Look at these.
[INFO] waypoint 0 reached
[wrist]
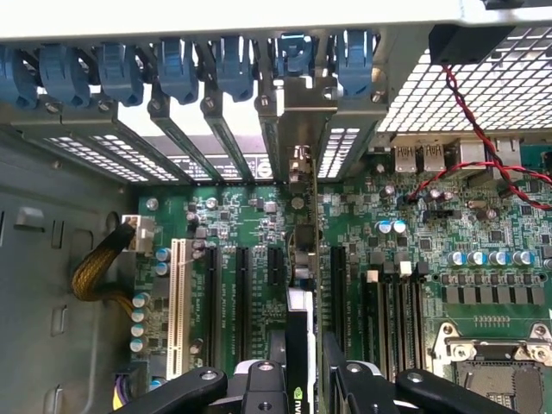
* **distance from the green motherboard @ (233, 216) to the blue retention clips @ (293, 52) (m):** 0.134
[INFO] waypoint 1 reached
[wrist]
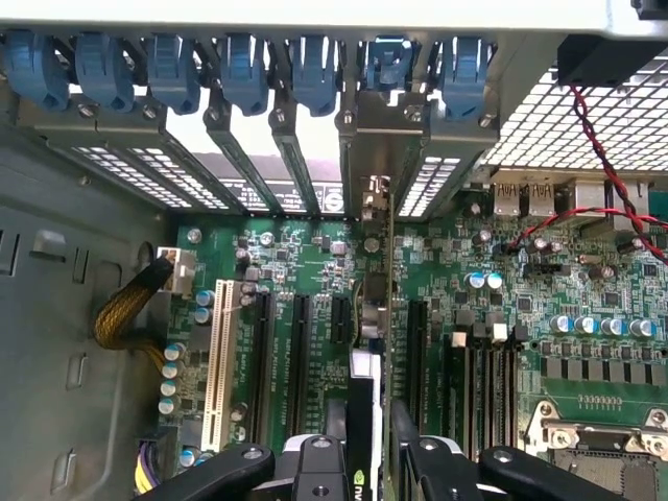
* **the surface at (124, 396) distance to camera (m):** 0.201
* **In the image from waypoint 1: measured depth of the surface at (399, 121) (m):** 0.122
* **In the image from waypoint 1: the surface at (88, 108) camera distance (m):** 0.126
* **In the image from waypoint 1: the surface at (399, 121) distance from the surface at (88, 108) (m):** 0.096
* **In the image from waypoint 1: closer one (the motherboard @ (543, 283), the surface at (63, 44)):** surface at (63, 44)
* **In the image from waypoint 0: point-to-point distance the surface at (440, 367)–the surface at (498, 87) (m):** 0.163
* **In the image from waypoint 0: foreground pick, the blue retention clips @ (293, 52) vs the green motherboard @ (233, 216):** blue retention clips
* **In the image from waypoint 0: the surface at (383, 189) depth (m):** 0.224
